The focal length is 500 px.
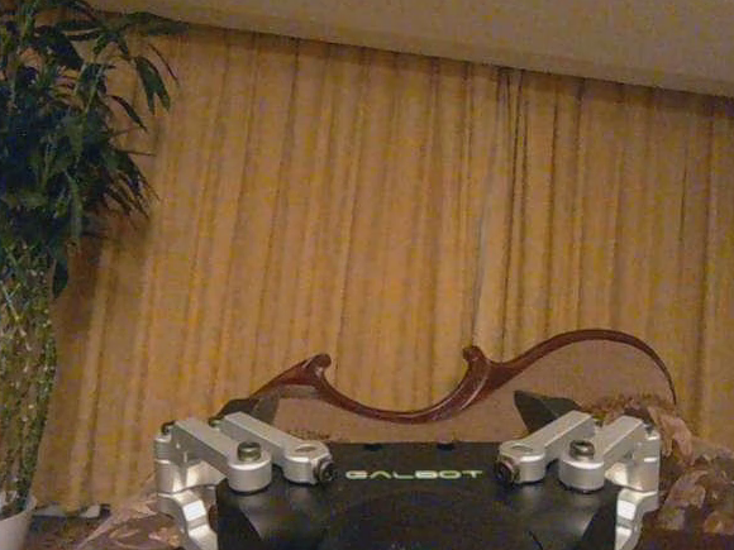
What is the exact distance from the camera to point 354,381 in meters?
2.31

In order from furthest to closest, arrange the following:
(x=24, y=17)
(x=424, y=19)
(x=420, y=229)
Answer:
1. (x=420, y=229)
2. (x=424, y=19)
3. (x=24, y=17)

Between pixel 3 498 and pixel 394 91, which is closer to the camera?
pixel 3 498

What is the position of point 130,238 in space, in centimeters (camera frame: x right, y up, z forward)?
(-106.7, 16.6, 225.6)

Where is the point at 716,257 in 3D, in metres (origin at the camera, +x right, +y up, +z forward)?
(1.776, 0.090, 2.490)

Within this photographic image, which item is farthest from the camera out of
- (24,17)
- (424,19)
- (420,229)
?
(420,229)

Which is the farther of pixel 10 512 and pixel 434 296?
pixel 434 296

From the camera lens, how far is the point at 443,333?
91.76 inches

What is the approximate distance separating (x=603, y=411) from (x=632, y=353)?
402 mm

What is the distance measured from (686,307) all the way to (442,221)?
4.313 ft

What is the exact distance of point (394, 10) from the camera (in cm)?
201.8

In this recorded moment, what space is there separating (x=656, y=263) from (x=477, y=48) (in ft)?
4.50

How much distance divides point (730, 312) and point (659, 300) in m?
0.38

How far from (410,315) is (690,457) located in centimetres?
121.4

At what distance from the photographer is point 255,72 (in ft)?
7.76

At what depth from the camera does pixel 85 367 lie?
7.177 feet

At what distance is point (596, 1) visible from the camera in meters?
1.81

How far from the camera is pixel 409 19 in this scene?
6.835ft

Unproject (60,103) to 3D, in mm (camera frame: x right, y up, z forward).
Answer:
(-999, 560, 1629)

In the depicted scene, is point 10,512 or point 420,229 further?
point 420,229

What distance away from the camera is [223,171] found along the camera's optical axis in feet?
7.61

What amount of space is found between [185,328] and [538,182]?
181.7 cm

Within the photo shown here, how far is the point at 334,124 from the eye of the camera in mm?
2378
